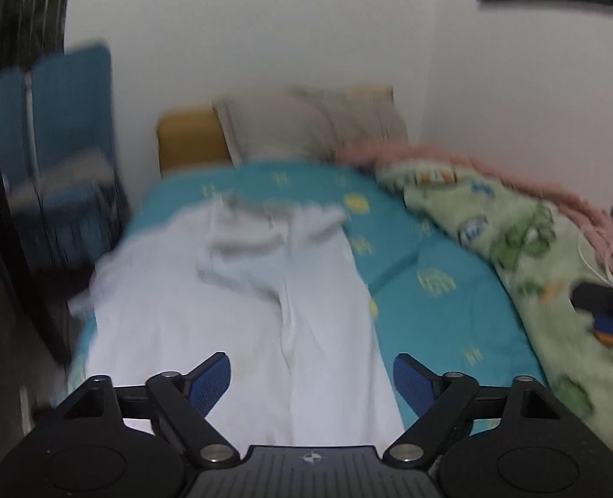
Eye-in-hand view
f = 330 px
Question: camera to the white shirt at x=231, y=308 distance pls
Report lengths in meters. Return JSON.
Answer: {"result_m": 0.393}

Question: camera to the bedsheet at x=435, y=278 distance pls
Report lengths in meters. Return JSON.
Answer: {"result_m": 0.541}

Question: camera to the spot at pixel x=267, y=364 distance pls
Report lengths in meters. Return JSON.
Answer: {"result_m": 0.322}

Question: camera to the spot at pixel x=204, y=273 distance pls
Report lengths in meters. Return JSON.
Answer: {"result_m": 0.440}

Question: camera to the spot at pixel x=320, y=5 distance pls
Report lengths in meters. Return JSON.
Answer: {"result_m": 0.989}

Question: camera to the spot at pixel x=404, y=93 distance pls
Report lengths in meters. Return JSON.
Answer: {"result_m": 1.247}

